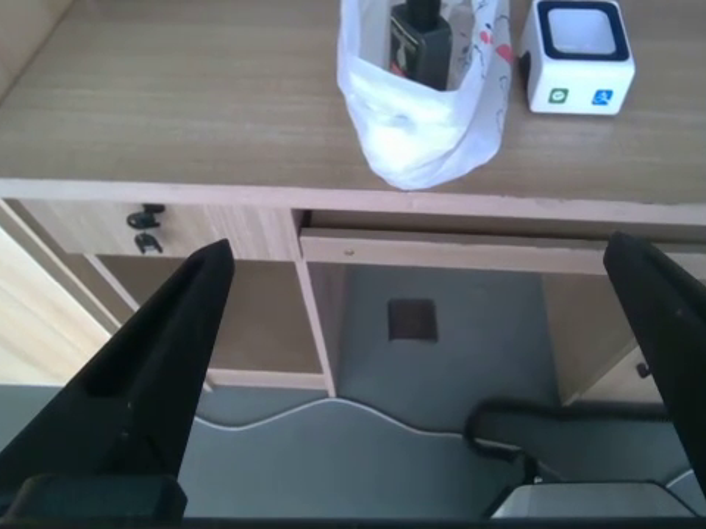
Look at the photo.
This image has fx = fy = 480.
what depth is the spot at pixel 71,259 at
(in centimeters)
60.8 centimeters.
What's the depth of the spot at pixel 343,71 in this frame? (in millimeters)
379 millimeters.
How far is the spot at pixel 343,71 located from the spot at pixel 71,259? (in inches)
17.1 inches.
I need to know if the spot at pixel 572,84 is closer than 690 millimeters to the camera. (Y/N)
Y.
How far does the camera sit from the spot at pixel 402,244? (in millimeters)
522 millimeters.
